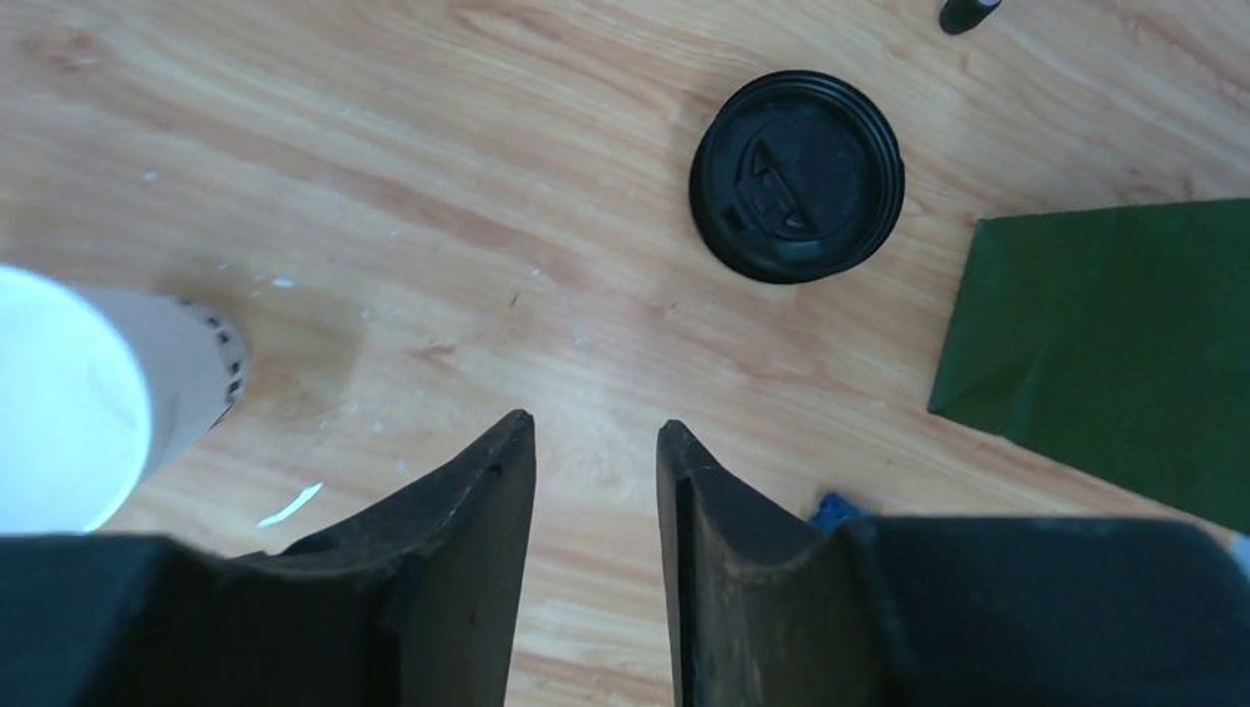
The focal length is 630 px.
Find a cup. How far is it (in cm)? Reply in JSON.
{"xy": [123, 360], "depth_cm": 18.2}
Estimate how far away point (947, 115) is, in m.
0.335
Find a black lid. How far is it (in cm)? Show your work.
Position in the image: (796, 176)
Opposite edges: (691, 208), (896, 144)
Apparent size = sqrt((896 - 691)^2 + (208 - 144)^2) = 215 px
Actual size: about 9.6 cm
Distance from the camera = focal length * actual size / apparent size = 630 * 9.6 / 215 = 28.1 cm
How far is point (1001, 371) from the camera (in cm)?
31.3
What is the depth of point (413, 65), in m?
0.288
